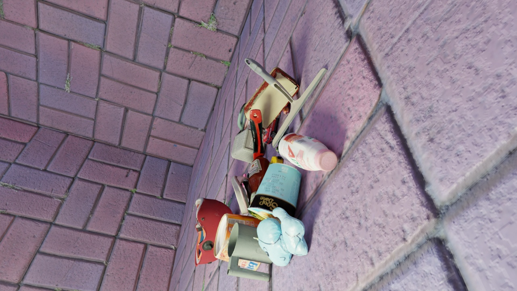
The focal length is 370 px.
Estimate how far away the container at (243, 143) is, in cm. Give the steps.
Endpoints: (248, 128), (247, 162)
Actual span ~ 11.7 cm
Span in pixels = sqrt((248 - 247)**2 + (162 - 128)**2) = 34 px
Distance from the camera = focal length * actual span / span in pixels = 370 * 11.7 / 34 = 127.3 cm
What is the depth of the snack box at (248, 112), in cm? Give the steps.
Endpoints: (257, 87), (248, 128)
Actual span ~ 14.8 cm
Span in pixels = sqrt((257 - 248)**2 + (128 - 87)**2) = 42 px
Distance from the camera = focal length * actual span / span in pixels = 370 * 14.8 / 42 = 130.4 cm
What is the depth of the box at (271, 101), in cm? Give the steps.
Endpoints: (285, 72), (247, 118)
Actual span ~ 17.4 cm
Span in pixels = sqrt((285 - 247)**2 + (118 - 72)**2) = 60 px
Distance from the camera = focal length * actual span / span in pixels = 370 * 17.4 / 60 = 107.3 cm
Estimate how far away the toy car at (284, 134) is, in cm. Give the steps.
Endpoints: (288, 127), (276, 151)
Actual span ~ 7.3 cm
Span in pixels = sqrt((288 - 276)**2 + (151 - 127)**2) = 27 px
Distance from the camera = focal length * actual span / span in pixels = 370 * 7.3 / 27 = 100.0 cm
